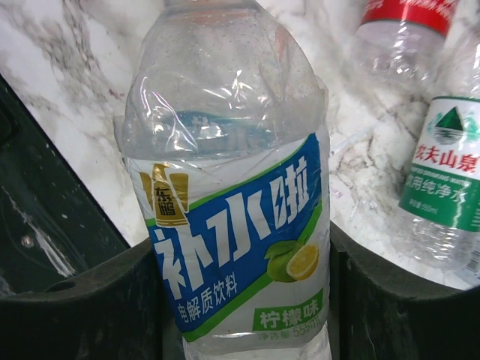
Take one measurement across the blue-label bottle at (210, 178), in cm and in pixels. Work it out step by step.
Real size ≈ 5.6 cm
Opposite edges: (131, 179), (327, 178)
Apparent size = √((327 - 131)² + (179 - 178)²) = 196 px
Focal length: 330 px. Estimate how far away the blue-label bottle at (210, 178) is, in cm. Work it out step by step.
Depth = focal length · real size / apparent size = 330 · 5.6 / 196 = 9.4 cm
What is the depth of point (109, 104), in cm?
28.9
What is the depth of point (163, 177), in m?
0.084
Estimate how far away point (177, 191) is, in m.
0.085
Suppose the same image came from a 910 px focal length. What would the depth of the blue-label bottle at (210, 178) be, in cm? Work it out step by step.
Depth = focal length · real size / apparent size = 910 · 5.6 / 196 = 26.0 cm
